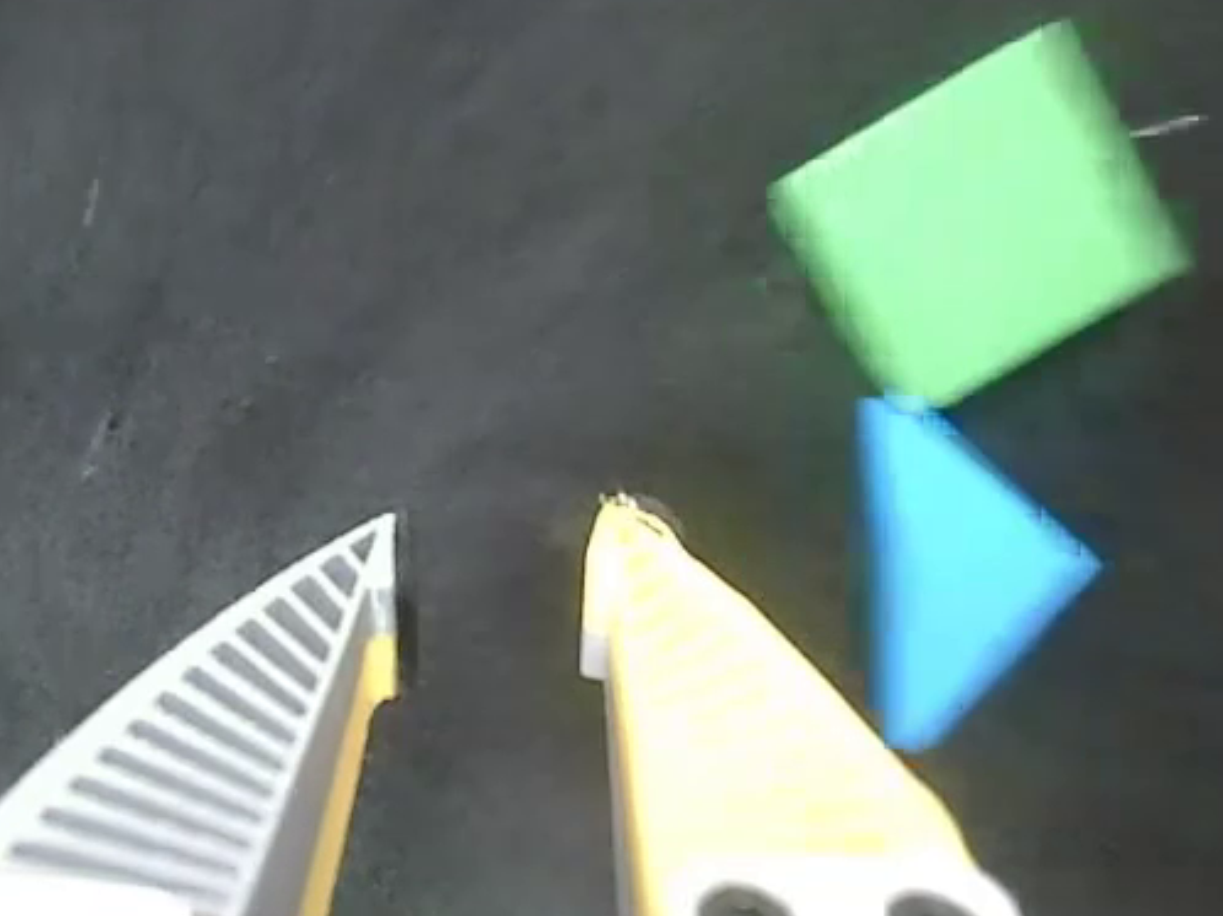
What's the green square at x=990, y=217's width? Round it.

2 inches.

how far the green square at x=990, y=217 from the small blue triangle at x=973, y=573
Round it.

2 inches.

